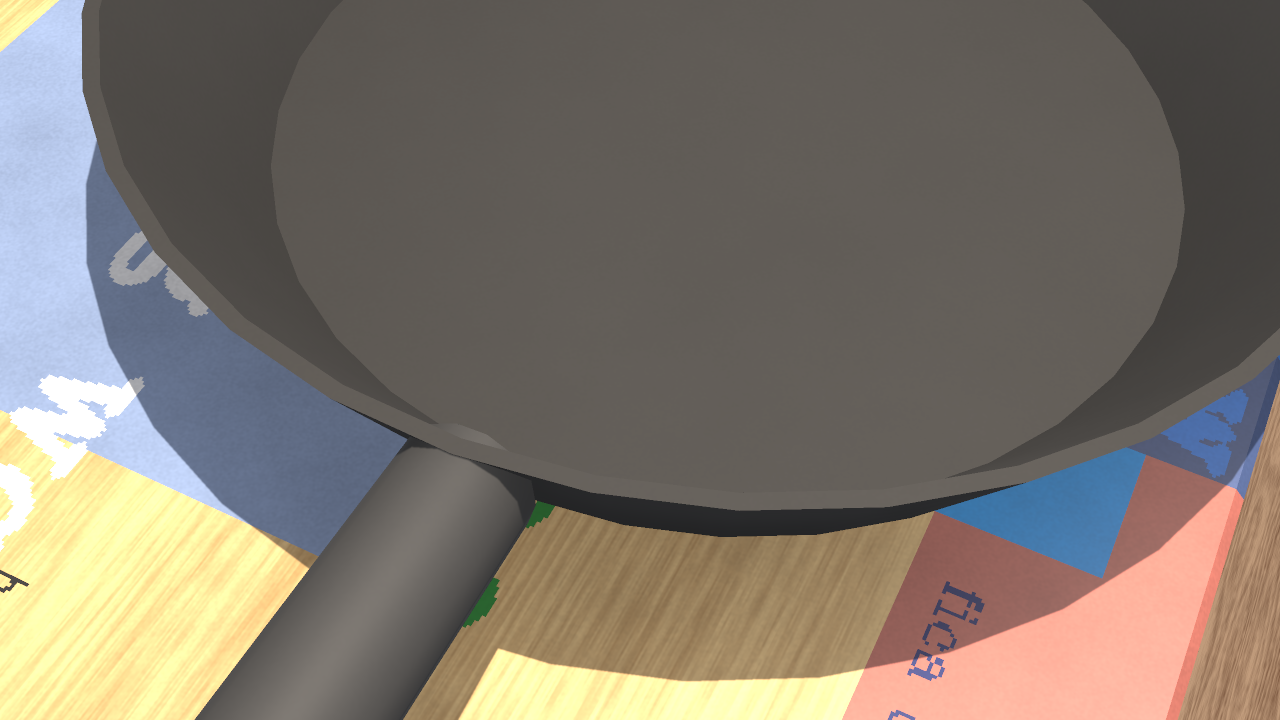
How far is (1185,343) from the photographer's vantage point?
10.90 inches

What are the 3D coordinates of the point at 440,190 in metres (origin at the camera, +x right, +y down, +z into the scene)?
(-0.040, -0.034, 0.317)

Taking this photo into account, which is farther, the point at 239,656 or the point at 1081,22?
the point at 1081,22

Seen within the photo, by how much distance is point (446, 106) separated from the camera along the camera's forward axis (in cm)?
33.2

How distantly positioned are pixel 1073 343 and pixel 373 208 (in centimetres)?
13.7

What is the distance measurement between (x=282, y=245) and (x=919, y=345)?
0.122 meters

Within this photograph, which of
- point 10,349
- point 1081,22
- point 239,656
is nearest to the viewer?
point 239,656

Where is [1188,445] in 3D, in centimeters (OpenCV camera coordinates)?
(9.9, 1.5, 28.7)

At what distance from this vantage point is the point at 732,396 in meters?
0.287

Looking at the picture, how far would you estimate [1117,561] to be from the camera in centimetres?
27.2

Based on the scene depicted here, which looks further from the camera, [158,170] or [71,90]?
[71,90]

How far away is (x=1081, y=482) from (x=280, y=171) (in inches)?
6.52

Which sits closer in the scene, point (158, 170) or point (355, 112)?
point (158, 170)

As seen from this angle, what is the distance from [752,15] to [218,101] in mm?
118

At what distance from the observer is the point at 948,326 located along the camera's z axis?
11.73 inches

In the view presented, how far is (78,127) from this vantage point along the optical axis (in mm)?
331

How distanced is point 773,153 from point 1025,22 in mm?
72

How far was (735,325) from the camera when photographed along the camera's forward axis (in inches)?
11.69

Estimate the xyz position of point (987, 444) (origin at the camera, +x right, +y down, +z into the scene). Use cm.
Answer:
(6.1, 1.5, 28.1)

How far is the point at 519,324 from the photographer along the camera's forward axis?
29.6cm

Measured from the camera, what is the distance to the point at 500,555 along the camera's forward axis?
0.747ft

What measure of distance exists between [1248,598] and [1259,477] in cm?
11.5

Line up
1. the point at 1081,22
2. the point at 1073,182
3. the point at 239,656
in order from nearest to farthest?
the point at 239,656 < the point at 1073,182 < the point at 1081,22
